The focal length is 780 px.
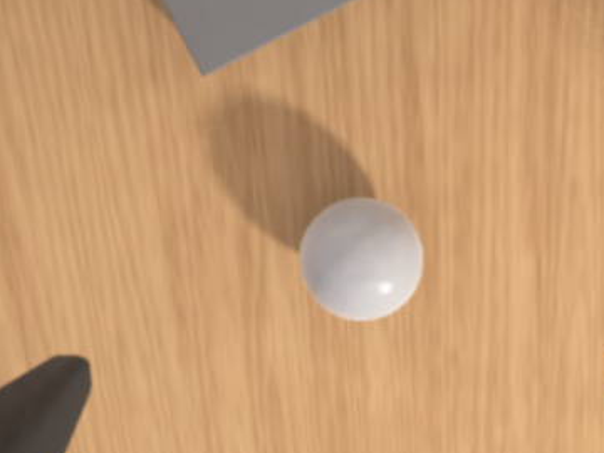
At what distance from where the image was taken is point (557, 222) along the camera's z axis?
29.3 cm

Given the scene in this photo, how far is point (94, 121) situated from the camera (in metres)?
0.279

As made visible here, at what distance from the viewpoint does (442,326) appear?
305mm

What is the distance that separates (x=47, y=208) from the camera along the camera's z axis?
0.946ft

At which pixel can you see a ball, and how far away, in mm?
(361,259), 252 mm

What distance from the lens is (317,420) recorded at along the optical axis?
12.49 inches

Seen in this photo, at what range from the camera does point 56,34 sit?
10.61 inches

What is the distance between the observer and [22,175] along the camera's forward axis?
0.284 m

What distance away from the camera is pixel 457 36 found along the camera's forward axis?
0.272 m
